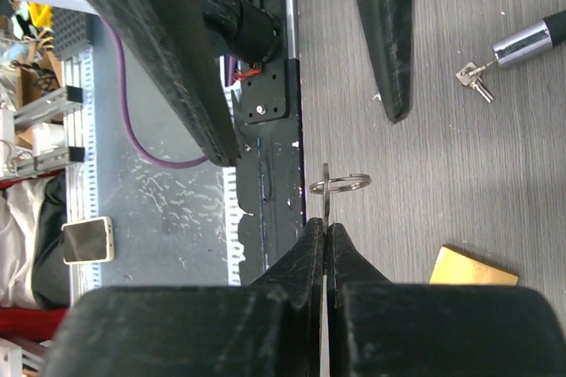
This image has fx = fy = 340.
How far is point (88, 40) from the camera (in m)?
0.627
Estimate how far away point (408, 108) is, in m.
0.096
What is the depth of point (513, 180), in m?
0.293
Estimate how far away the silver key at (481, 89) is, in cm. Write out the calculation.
True size ≈ 4.0 cm
Opposite edges: (463, 68), (491, 101)
Apparent size = sqrt((491 - 463)^2 + (101 - 68)^2) = 43 px
Depth = focal length * true size / apparent size = 340 * 4.0 / 43 = 31.6 cm
